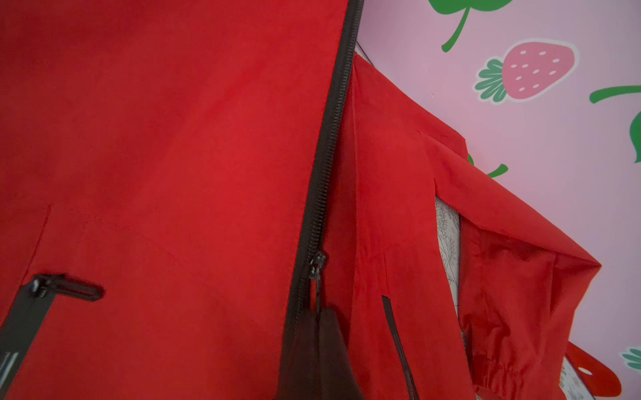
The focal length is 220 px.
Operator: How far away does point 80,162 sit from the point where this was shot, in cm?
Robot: Approximately 12.0 cm.
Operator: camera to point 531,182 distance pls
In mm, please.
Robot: Approximately 336 mm.
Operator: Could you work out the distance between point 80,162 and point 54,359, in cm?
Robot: Approximately 9.3 cm.
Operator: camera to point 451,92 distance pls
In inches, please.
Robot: Approximately 14.1 in.
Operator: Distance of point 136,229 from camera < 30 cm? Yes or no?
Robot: Yes.
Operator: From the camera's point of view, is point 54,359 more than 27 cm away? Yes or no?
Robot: No.
